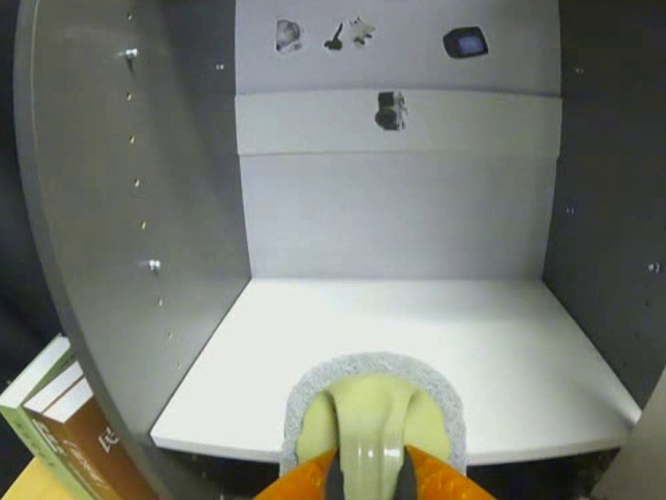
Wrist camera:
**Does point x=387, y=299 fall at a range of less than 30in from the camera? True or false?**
True.

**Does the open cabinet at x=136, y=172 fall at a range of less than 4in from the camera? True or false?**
False.

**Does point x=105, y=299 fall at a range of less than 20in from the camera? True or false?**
True.

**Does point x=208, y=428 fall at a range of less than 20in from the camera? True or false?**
True.

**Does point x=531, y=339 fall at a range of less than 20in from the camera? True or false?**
True.

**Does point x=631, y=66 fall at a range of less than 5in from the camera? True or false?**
False.

